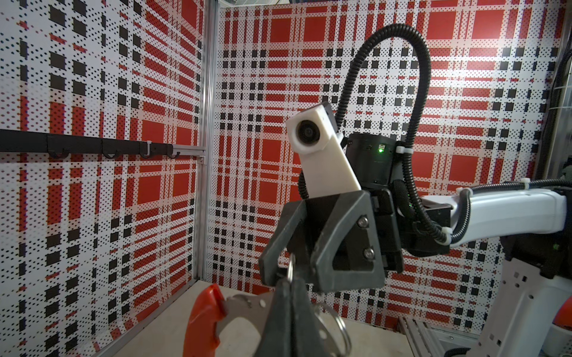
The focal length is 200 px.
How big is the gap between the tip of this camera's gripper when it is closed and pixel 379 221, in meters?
0.111

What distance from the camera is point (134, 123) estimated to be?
0.496 metres

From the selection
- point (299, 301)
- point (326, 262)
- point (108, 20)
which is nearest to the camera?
point (299, 301)

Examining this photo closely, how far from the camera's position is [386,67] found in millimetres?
610

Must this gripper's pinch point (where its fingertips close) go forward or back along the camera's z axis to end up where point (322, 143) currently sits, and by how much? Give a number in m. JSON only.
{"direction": "forward", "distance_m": 0.078}

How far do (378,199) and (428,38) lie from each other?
65.1 cm

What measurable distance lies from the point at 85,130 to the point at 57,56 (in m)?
0.121

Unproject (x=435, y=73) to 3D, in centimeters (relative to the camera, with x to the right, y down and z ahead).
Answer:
(42.1, -28.1, 58.4)

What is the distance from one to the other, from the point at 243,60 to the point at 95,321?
2.623ft

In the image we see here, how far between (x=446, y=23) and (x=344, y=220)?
738 mm

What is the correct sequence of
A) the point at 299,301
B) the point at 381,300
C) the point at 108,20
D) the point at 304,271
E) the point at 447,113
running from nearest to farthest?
the point at 299,301, the point at 304,271, the point at 108,20, the point at 447,113, the point at 381,300

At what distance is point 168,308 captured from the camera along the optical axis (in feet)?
2.007

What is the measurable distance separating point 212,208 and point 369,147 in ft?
2.261

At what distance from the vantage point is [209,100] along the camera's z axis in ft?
2.383

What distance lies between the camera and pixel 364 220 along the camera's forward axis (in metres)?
0.148

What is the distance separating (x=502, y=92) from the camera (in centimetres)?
55.6

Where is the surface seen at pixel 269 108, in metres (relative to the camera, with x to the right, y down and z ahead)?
(-0.073, -0.222, 0.698)

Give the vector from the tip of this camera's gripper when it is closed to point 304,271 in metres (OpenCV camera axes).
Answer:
(0.012, 0.020, 0.066)

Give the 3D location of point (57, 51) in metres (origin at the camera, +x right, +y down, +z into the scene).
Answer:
(-0.402, -0.202, 0.348)

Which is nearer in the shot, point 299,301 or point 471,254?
point 299,301

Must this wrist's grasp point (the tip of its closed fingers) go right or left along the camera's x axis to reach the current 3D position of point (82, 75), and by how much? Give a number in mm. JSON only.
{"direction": "left", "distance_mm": 397}

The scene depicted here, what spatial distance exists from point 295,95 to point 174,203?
0.525 meters

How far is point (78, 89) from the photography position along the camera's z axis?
38.0cm

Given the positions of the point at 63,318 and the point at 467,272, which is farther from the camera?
the point at 467,272

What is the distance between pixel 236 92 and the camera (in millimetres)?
719

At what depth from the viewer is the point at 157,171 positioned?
1.917ft
